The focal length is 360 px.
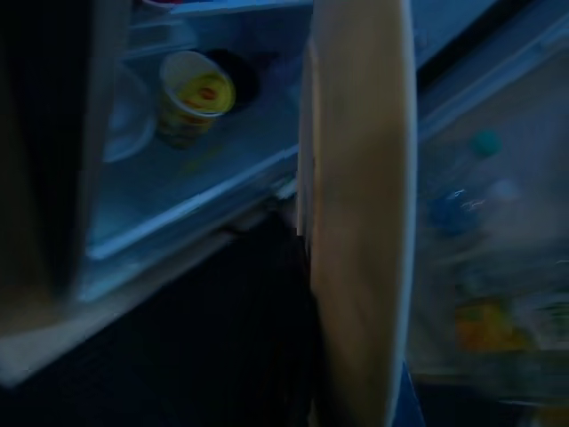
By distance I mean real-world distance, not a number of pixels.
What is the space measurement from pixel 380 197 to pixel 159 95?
425mm

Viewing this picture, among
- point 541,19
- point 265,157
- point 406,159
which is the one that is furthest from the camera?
point 265,157

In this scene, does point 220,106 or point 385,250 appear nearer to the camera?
point 385,250

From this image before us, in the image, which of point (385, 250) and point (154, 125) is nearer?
point (385, 250)

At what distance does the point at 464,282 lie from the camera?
487 millimetres

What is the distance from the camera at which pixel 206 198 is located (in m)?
0.473

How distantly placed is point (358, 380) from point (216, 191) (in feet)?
1.447

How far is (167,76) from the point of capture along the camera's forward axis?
0.425 m

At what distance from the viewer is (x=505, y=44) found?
1.357 ft

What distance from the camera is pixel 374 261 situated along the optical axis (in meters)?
0.062

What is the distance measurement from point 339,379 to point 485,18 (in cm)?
49.0

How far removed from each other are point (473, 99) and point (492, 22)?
89 millimetres

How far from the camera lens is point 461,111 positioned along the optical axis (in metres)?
0.443

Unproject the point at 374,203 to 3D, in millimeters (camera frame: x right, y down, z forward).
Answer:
(15, -1, 63)

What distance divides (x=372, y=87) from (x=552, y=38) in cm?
44.3

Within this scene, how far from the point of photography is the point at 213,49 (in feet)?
1.660

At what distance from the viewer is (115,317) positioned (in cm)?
66.0

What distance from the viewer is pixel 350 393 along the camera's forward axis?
67 mm

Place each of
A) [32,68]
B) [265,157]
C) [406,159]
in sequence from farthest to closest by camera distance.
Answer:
[265,157] → [32,68] → [406,159]

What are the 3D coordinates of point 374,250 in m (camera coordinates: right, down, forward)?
(0.015, 0.007, 0.062)

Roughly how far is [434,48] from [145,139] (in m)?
0.381

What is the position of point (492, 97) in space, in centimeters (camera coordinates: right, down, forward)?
(24.2, -13.4, 42.0)

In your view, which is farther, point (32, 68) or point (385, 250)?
point (32, 68)
